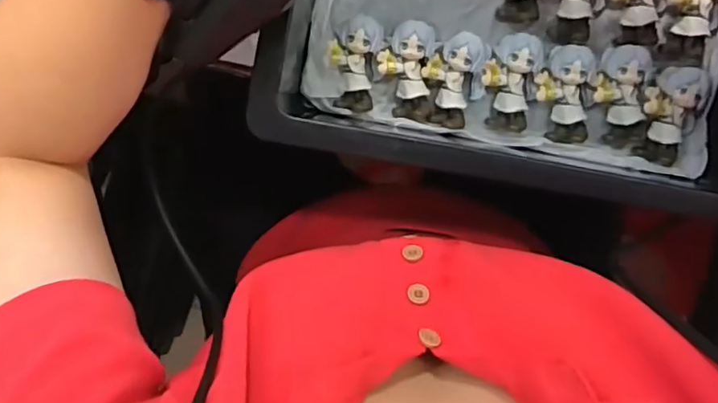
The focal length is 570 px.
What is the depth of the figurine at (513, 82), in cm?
36.9
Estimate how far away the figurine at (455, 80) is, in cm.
37.1
